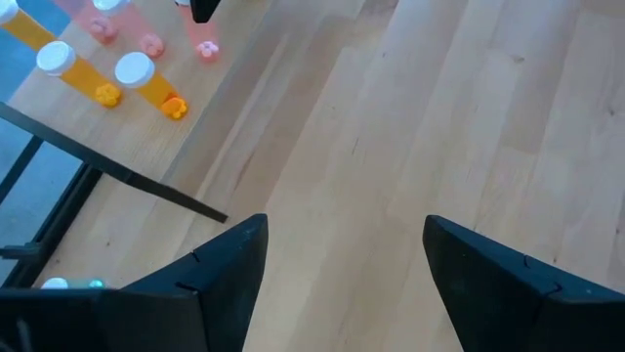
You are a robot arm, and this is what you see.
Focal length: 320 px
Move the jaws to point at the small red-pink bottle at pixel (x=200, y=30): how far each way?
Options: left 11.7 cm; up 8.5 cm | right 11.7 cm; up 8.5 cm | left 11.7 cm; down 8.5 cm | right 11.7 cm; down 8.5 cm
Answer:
left 11.7 cm; up 8.5 cm
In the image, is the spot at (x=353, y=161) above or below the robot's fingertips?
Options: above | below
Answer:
above
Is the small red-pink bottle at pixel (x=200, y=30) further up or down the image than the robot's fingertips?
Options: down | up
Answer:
up
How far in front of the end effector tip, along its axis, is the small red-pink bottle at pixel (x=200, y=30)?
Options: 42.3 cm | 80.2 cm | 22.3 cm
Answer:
22.3 cm
